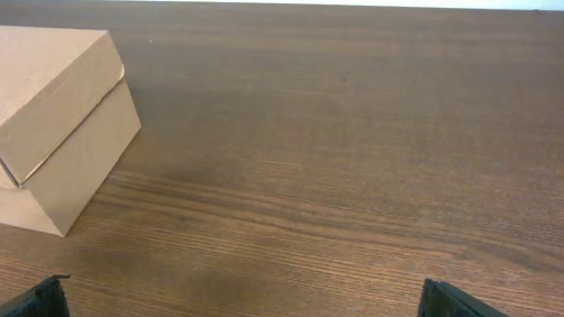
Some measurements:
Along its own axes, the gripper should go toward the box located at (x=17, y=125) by 0.140 meters left and 0.002 meters up.
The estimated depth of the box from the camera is 0.219 meters.
